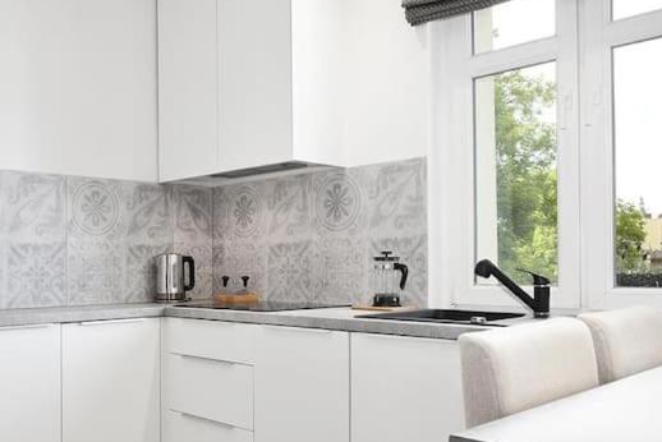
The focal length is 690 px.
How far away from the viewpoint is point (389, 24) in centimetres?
307

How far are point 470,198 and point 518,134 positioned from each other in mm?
298

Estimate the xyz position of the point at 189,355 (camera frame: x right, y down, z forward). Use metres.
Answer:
(-0.61, 0.58, 2.86)

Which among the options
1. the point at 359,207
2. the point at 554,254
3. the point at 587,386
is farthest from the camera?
the point at 359,207

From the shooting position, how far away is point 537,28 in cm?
275

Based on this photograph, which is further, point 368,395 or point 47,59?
point 47,59

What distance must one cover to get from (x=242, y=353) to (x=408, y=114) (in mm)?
1201

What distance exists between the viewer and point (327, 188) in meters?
3.22

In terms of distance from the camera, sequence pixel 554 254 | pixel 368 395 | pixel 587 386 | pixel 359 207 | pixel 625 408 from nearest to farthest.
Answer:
pixel 625 408 < pixel 587 386 < pixel 368 395 < pixel 554 254 < pixel 359 207

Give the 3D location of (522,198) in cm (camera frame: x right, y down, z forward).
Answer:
(70, -8, 274)

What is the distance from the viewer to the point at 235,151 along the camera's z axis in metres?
3.12

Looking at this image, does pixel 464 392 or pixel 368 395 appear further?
pixel 368 395

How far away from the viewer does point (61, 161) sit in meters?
3.13

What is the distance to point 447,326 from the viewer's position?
2.07 m

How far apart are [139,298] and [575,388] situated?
8.34 feet

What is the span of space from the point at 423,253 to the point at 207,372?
3.31 ft

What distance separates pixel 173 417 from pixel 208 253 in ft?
3.55

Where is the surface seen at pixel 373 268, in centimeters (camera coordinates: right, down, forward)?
(17, 21, 303)

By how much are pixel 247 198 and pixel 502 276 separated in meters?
1.66

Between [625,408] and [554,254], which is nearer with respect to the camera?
[625,408]

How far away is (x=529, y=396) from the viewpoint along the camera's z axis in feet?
3.89

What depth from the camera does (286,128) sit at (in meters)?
2.91

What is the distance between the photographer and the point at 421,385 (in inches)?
83.3
